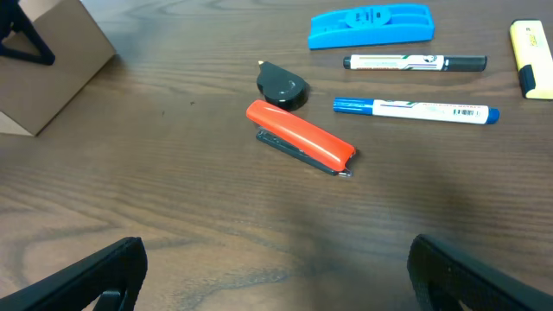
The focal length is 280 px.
How should I move, left or right, to get my gripper in line with the blue marker at column 450, row 112? Answer in a sentence.
=> In the photo, the blue marker at column 450, row 112 is found to the right of the gripper.
Is the box at column 39, row 86 found on the right side of the jaws from the camera's view? Write 1 for yes and 0 for no.
=> 0
Lateral offset direction of the yellow highlighter at column 532, row 53 relative to the TCP: left or right? Answer in a sentence.
=> The side of the gripper that the yellow highlighter at column 532, row 53 is on is the right.
Compute the lateral displacement of the black marker at column 438, row 63 from the center of the fingertips. Report lengths in centimetres. Answer in a sentence.
=> The lateral offset of the black marker at column 438, row 63 from the gripper fingertips is 16.7cm to the right.
Would the box at column 39, row 86 remain out ahead of the end effector after it moves 20cm forward? Write 1 for yes and 0 for no.
=> 1
For pointing straight at the yellow highlighter at column 532, row 53, is the needed shift up or down in the camera frame? Answer in a sentence.
=> For pointing at the yellow highlighter at column 532, row 53, the required shift in the wrist image is up.
